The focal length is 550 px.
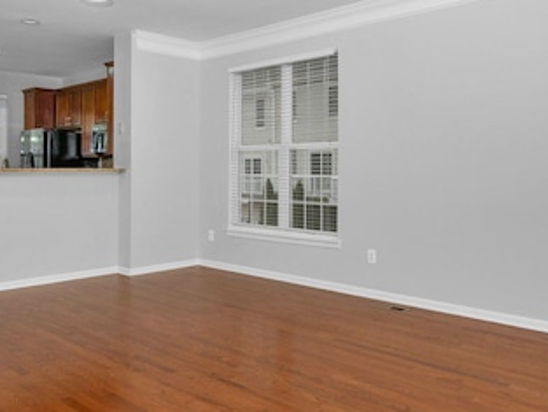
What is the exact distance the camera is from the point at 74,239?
5.94 meters

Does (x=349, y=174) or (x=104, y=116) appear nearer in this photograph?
(x=349, y=174)

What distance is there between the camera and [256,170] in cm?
595

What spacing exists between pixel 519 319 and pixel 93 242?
426 centimetres

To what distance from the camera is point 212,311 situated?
14.8 feet

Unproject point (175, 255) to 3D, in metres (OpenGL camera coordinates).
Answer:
(-1.05, -0.51, -6.34)

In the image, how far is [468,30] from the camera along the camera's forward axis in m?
3.94

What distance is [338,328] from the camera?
397 cm

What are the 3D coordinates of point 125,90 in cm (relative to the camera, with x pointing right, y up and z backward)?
(-153, 123, -590)

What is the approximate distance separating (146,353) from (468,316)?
2289 mm

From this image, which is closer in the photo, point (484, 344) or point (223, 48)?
point (484, 344)

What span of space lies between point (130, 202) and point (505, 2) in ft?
13.5

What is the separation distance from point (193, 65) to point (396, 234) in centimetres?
322

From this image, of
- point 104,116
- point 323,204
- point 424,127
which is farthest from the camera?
point 104,116

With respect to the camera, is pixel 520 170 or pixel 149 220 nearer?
pixel 520 170

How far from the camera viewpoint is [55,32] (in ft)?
19.5

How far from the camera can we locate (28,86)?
8744 mm

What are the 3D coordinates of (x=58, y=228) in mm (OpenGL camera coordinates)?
(-2098, -195, -5829)

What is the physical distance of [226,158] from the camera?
6.12 meters

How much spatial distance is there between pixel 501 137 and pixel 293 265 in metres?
2.47

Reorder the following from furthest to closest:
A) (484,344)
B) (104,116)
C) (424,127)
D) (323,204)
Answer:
(104,116) → (323,204) → (424,127) → (484,344)

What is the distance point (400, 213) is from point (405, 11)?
5.51 ft

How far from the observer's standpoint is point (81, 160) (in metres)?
7.66
